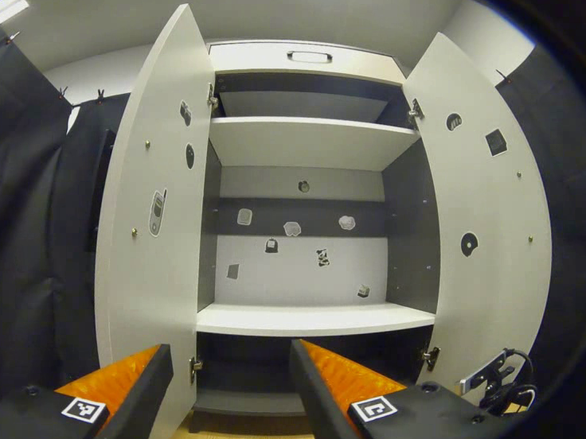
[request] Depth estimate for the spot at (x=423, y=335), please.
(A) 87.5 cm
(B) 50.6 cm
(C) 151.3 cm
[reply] (B) 50.6 cm
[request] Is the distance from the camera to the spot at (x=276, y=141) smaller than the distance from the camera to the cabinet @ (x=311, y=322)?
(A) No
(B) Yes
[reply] (A) No
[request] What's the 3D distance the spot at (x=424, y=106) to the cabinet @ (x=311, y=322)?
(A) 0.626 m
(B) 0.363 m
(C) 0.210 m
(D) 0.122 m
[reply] (A) 0.626 m
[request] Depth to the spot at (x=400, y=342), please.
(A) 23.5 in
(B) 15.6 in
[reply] (A) 23.5 in
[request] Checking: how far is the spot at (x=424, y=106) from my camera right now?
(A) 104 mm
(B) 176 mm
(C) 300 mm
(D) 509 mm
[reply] (D) 509 mm
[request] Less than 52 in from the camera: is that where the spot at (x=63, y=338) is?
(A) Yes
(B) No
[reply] (A) Yes
